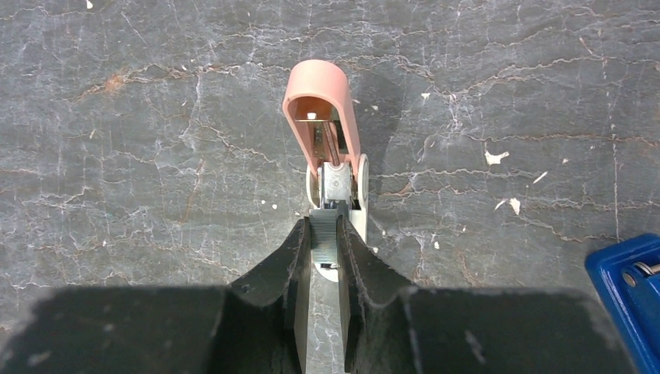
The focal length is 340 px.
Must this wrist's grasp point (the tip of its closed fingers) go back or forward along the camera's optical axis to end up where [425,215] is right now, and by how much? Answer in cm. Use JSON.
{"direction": "forward", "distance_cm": 2.3}

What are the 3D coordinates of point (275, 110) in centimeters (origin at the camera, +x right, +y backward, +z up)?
(-3.0, -19.0, 4.4)

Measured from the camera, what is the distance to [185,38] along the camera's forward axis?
0.666ft

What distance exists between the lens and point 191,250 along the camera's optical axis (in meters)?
0.20

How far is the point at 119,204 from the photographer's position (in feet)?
0.70

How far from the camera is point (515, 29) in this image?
0.533 feet

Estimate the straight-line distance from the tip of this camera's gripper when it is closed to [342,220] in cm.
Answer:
1.3

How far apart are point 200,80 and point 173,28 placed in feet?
0.12

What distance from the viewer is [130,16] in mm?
212

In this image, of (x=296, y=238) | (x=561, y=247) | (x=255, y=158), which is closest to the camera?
(x=296, y=238)

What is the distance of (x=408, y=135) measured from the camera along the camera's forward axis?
174mm

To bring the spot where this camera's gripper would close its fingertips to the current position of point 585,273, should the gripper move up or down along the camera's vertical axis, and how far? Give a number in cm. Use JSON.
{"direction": "down", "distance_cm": 2.3}

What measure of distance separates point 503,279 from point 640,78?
0.361 feet

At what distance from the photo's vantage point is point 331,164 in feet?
0.51

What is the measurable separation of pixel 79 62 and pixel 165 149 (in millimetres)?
89

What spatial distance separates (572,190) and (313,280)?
0.448 feet

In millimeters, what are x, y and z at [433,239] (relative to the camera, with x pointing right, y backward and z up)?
(54, -172, -26)

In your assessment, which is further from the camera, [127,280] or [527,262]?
[127,280]

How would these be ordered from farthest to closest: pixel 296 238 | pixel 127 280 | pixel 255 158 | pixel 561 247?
pixel 127 280, pixel 255 158, pixel 561 247, pixel 296 238

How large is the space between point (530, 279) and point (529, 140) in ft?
0.22

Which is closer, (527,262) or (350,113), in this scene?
(350,113)

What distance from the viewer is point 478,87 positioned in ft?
0.55

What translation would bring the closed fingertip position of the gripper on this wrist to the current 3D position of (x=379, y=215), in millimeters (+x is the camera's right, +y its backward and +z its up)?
(29, -28, 2)

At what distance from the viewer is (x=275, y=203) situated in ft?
0.62

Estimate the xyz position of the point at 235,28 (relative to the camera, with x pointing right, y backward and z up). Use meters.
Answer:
(-0.054, -0.196, 0.093)

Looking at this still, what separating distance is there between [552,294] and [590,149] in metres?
0.16

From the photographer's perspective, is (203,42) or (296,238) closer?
(296,238)
